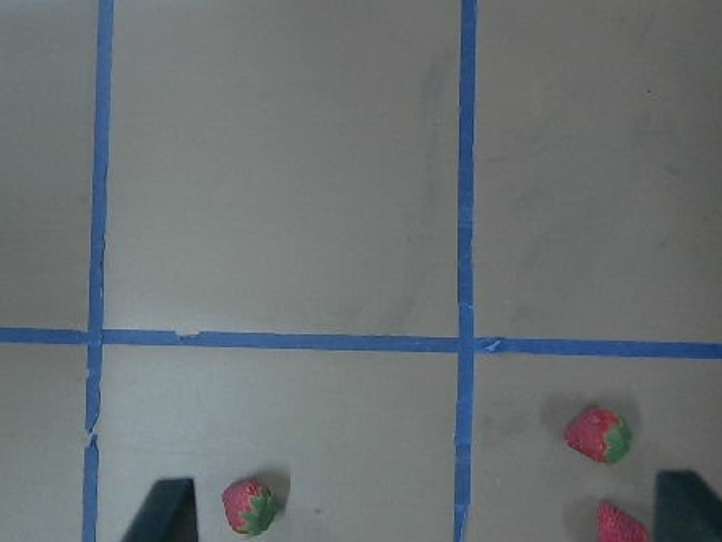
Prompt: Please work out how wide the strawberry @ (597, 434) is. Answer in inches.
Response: Approximately 1.4 in.

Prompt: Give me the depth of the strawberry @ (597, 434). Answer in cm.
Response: Roughly 45.2 cm.

